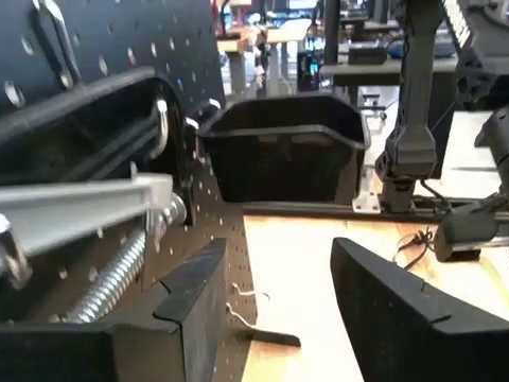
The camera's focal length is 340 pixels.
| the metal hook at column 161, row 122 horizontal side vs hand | left |
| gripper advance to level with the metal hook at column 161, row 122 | 0.08 m |
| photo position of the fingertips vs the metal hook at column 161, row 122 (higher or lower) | lower |
